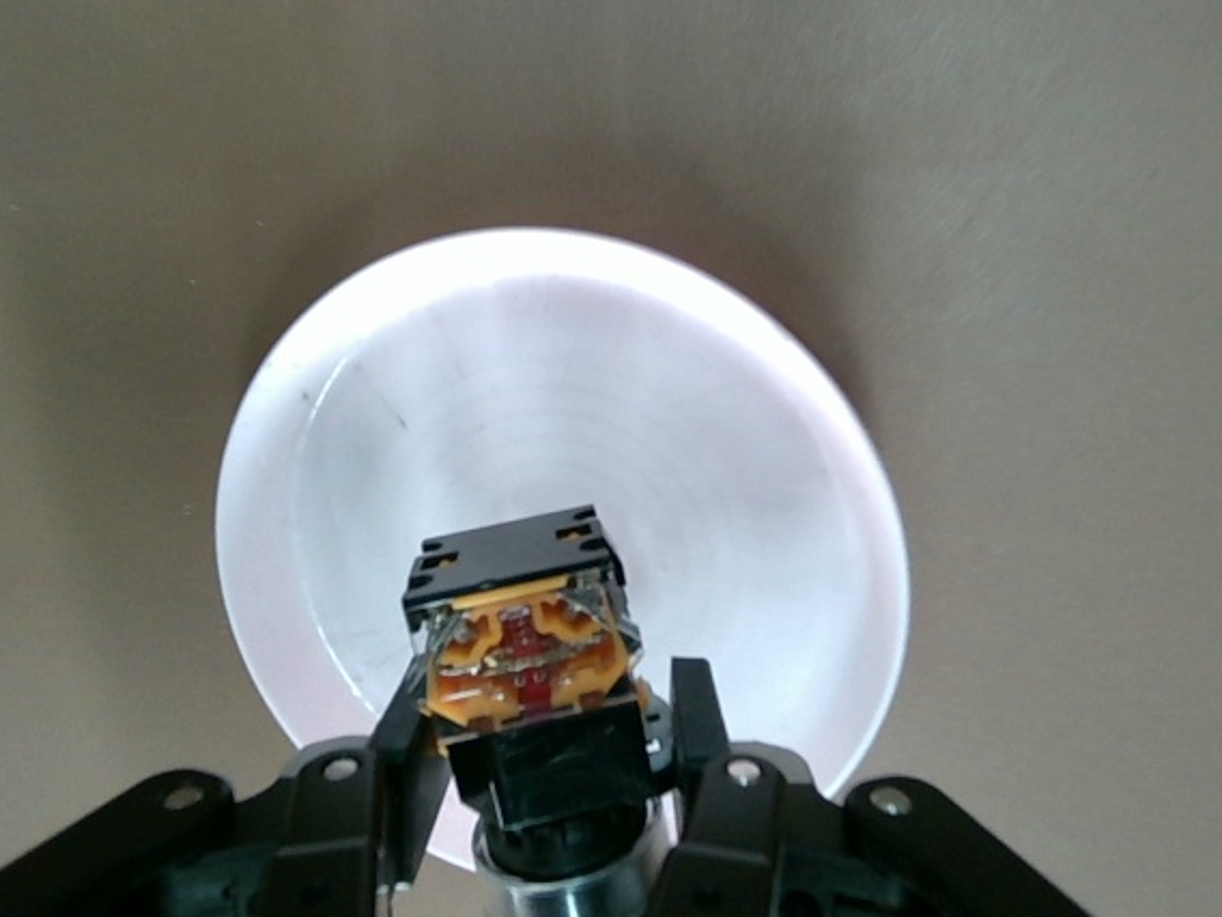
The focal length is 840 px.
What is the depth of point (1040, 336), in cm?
19.7
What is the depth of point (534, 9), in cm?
20.0
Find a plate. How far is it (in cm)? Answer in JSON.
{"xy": [495, 373], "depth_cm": 21.9}
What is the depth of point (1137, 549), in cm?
20.5
